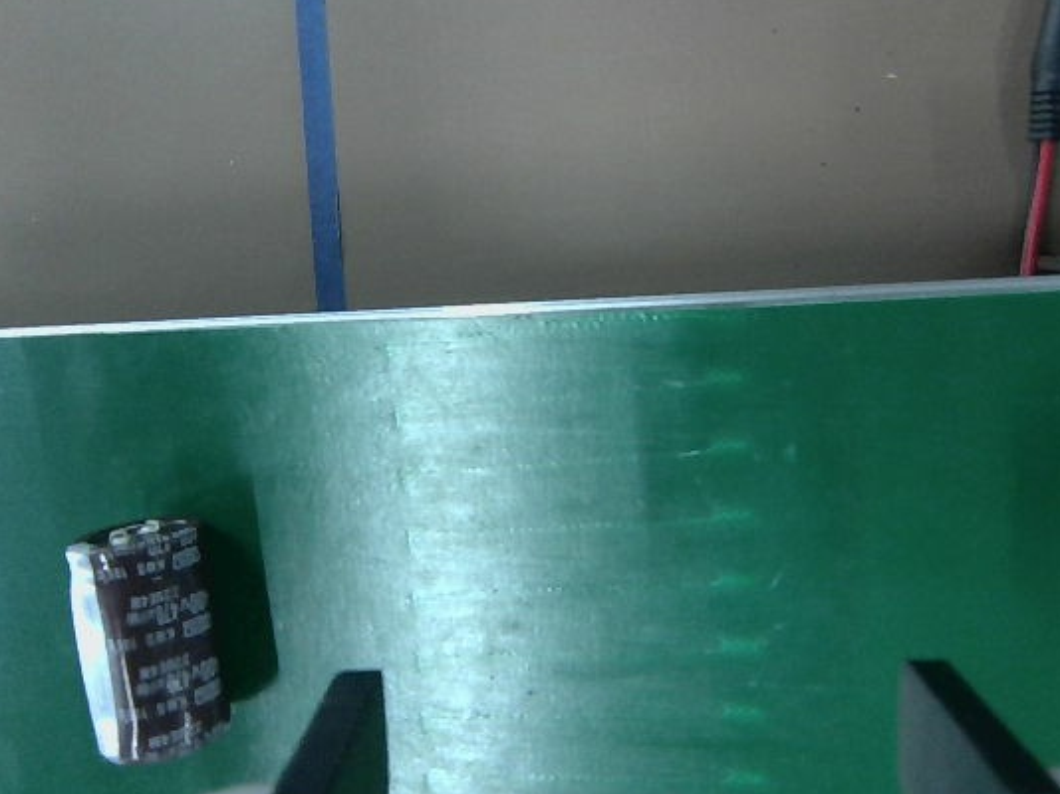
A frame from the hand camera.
From one end to the other, the capacitor at (137, 590) is roughly 0.057 meters.
The estimated depth of the capacitor at (137, 590) from the camera is 0.220 meters.
